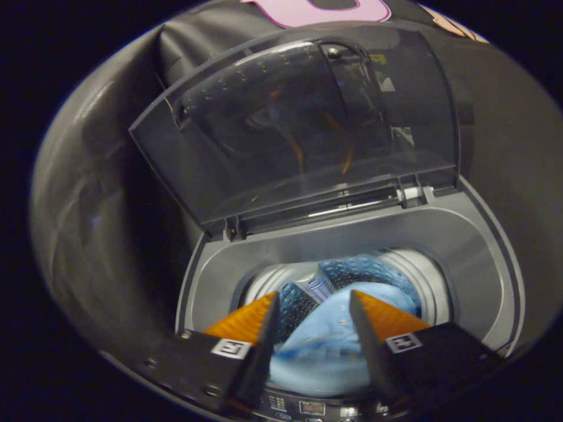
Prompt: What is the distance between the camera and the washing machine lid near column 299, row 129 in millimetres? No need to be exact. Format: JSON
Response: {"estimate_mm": 153}

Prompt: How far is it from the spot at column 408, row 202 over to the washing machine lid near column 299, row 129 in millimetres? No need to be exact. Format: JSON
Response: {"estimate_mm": 131}

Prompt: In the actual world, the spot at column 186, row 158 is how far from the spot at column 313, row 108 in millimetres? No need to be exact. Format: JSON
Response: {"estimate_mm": 141}

